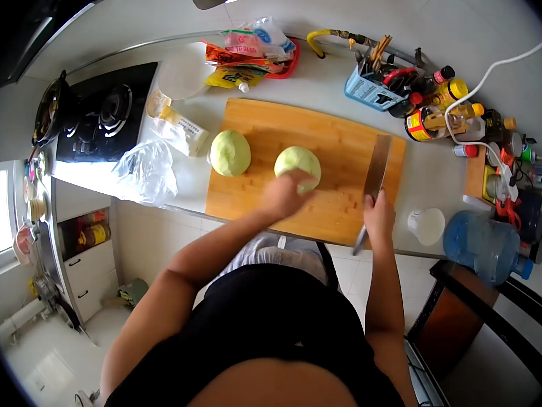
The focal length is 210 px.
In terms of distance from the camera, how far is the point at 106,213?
1.394 metres

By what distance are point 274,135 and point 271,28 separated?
306mm

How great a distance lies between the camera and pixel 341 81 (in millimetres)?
543

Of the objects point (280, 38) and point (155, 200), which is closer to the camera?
point (280, 38)

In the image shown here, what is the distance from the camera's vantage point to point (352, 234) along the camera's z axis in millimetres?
582

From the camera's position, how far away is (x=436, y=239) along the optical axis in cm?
48.9

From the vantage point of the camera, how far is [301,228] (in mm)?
585

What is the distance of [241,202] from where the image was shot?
0.586 metres

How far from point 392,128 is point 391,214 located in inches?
13.18

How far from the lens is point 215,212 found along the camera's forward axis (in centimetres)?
59.4

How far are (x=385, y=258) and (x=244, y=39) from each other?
0.630m

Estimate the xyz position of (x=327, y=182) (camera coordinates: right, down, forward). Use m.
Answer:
(0.153, -0.057, 0.555)

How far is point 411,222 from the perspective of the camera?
1.740 feet

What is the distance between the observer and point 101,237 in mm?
1240

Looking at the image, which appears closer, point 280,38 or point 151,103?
point 280,38

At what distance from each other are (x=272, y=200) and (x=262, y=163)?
221 millimetres

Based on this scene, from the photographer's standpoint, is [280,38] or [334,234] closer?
[280,38]

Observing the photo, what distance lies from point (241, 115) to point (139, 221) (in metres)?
1.496

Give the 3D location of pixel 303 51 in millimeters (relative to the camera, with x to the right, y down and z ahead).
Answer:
(92, -470, 509)

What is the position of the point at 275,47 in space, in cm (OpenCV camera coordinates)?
(0.5, -42.3, 44.7)

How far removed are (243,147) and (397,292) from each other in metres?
0.492
